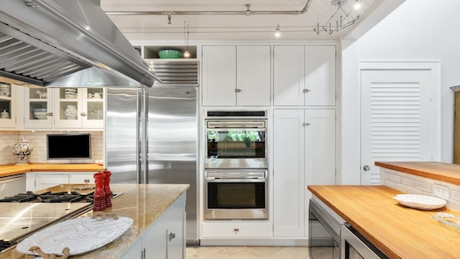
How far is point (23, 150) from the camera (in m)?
4.043
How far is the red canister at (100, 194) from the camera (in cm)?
161.0
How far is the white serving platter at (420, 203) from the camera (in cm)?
167.6
